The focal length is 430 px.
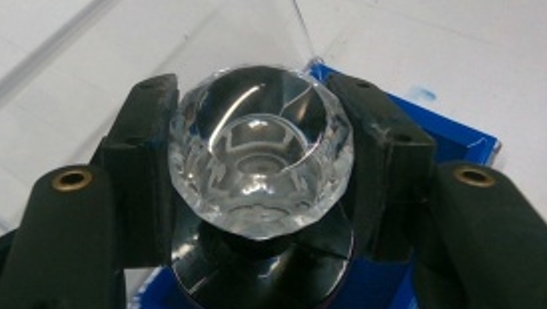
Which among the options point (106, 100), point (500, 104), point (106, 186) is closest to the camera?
point (106, 186)

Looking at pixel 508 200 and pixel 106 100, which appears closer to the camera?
pixel 508 200

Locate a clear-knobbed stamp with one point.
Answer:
[260, 162]

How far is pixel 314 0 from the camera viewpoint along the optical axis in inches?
9.82

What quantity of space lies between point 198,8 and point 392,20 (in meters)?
0.125

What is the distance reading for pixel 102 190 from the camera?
7.2cm

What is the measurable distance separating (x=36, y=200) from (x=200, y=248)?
45 mm

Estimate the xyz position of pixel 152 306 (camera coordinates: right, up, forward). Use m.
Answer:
(-0.043, -0.053, 0.151)

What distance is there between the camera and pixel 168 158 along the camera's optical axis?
0.087 meters

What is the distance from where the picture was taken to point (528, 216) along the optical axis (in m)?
0.071

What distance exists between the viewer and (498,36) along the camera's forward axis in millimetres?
231

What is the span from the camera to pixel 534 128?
0.203 meters

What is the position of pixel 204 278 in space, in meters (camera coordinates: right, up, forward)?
(-0.017, -0.029, 0.103)

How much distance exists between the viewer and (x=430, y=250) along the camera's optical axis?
81 millimetres

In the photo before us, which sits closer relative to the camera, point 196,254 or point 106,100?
point 196,254

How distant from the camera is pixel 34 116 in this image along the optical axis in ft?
0.379

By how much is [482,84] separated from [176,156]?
0.585 ft

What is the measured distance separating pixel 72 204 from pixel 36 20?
232mm
